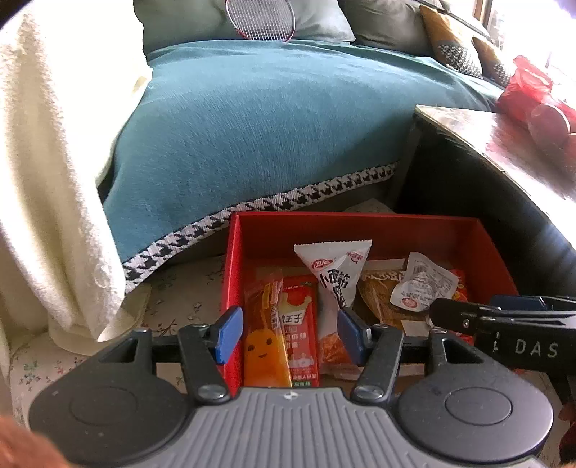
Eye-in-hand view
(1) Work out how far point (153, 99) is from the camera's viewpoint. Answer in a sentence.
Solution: From where the picture was taken, point (153, 99) is about 233 millimeters away.
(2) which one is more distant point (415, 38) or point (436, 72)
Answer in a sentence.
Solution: Out of point (415, 38) and point (436, 72), the one further from the camera is point (415, 38).
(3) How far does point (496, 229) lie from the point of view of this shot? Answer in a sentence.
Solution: The depth at point (496, 229) is 253 millimeters.
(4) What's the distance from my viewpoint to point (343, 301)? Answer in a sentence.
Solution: Point (343, 301) has a depth from the camera of 212 millimeters.
